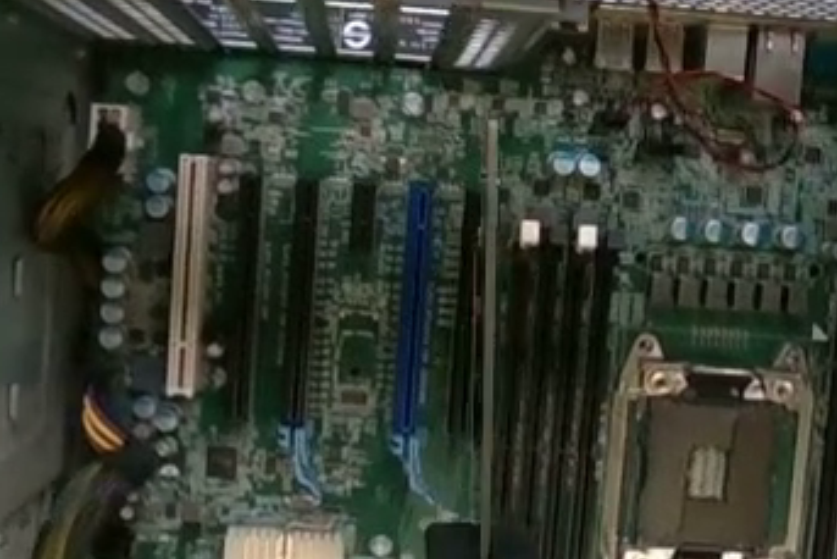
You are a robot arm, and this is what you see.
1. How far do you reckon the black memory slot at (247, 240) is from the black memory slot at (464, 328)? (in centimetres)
8.6 centimeters
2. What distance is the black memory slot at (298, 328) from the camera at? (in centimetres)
34.9 centimeters
